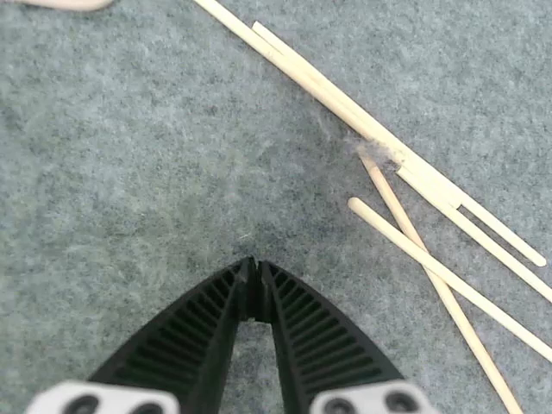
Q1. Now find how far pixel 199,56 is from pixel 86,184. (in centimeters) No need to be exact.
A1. It's about 7 cm.

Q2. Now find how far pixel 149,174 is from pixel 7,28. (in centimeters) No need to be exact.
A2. It's about 8 cm.

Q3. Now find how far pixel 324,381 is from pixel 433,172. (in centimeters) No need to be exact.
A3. It's about 14 cm.

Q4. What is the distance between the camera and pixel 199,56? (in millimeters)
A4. 169 mm from the camera.

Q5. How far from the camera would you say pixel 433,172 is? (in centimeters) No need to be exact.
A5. About 19 cm from the camera.

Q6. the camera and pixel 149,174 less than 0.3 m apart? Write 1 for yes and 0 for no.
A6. 1

